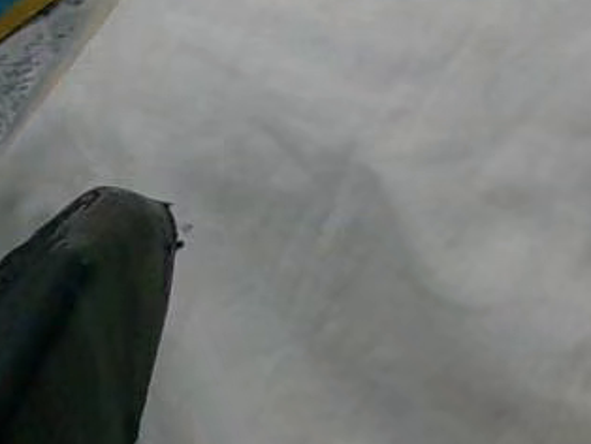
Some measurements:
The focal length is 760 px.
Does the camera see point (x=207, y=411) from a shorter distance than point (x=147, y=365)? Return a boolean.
False
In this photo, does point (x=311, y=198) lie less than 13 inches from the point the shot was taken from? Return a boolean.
True
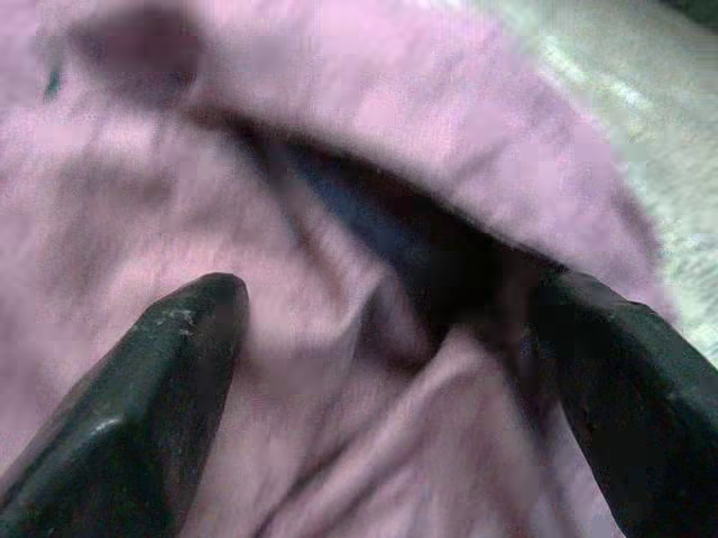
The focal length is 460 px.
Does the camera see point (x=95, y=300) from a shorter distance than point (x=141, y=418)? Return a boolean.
False
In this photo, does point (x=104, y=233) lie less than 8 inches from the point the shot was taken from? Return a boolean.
True
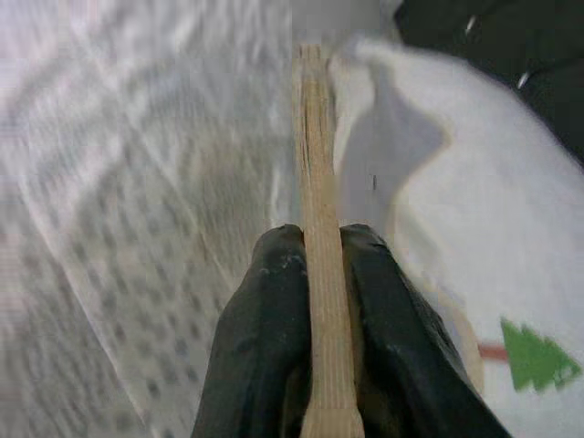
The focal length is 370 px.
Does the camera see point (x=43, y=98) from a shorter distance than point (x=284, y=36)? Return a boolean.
True
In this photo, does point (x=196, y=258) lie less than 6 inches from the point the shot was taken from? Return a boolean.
False
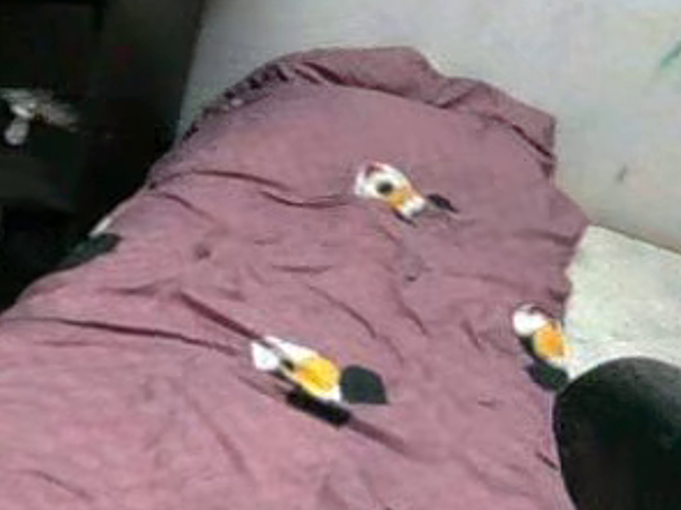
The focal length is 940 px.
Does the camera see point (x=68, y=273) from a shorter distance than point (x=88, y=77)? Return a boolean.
True
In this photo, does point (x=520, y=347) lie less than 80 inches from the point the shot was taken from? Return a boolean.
True
